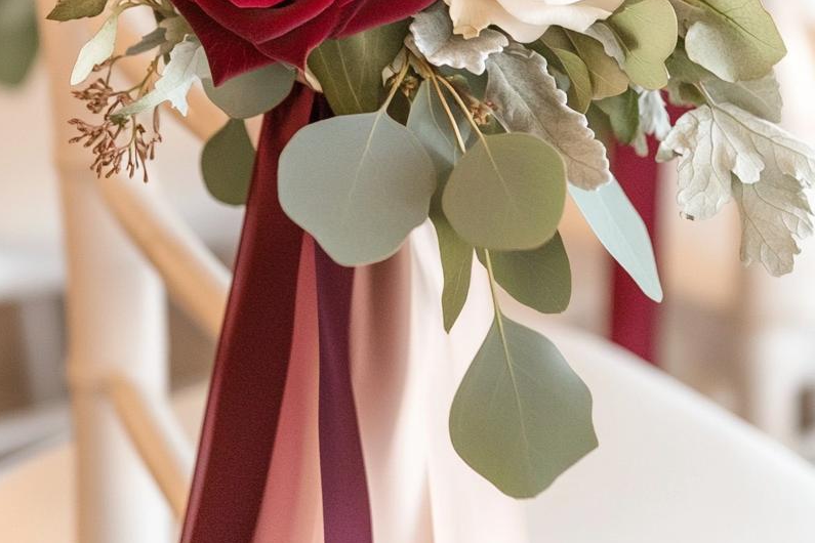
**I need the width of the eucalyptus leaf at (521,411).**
about 0.043m

